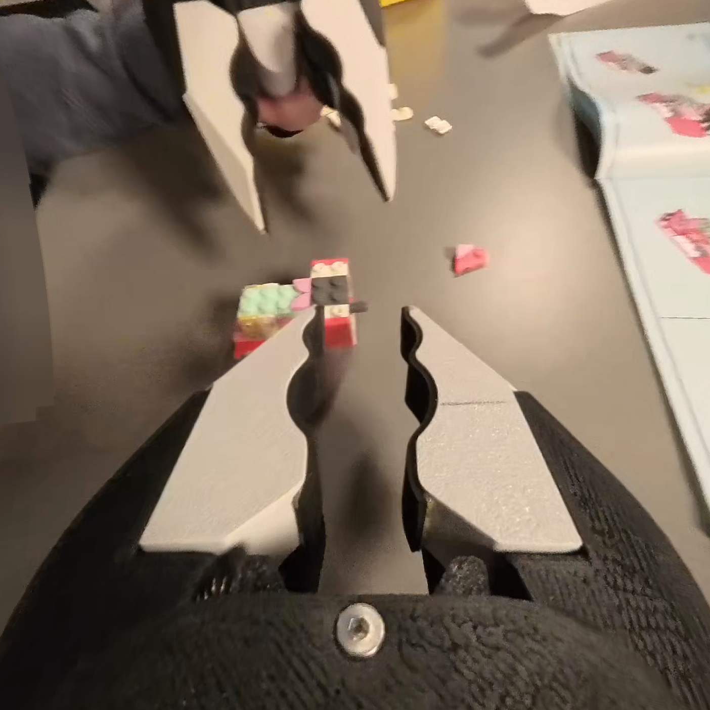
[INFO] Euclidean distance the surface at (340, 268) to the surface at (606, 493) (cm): 13.5
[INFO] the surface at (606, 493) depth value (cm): 7.1
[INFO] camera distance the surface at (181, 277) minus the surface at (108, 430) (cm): 4.4
